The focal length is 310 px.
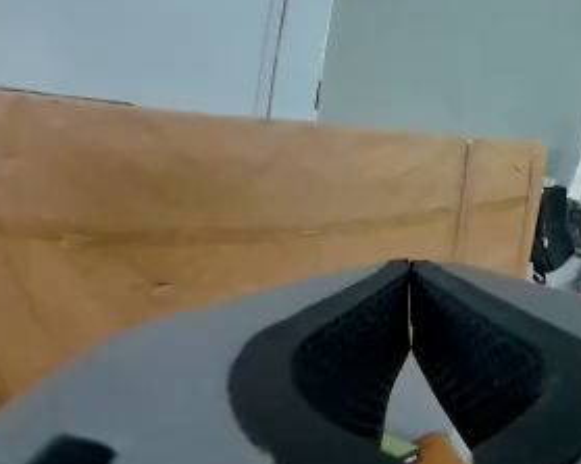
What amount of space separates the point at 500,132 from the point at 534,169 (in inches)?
10.48

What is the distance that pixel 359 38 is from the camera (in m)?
0.76

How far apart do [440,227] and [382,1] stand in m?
0.69

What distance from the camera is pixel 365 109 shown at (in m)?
0.86

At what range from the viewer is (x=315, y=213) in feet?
2.30

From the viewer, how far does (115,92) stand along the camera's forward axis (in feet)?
1.96

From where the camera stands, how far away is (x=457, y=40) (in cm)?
80.3

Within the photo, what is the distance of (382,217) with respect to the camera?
74.7cm

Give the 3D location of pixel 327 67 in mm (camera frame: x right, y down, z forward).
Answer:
(82, -439, 784)

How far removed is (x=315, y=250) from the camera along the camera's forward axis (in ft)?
2.44

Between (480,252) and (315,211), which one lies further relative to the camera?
(480,252)

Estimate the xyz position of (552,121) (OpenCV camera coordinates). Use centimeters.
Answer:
(117.7, -42.6, 104.3)

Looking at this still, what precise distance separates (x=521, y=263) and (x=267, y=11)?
1.13m

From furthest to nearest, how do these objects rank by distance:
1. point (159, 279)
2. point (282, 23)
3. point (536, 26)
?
point (536, 26)
point (159, 279)
point (282, 23)

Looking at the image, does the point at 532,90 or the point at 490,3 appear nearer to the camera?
the point at 490,3

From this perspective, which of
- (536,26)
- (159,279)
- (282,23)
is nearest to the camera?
(282,23)

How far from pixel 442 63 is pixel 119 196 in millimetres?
958

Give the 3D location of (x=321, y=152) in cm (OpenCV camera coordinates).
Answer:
(6.0, -15.9, 64.6)

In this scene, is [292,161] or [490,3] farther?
[490,3]

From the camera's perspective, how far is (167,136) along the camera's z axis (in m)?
0.58

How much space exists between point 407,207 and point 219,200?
16.90 inches

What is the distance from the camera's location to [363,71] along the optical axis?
80.8 centimetres

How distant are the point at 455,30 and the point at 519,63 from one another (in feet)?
1.23
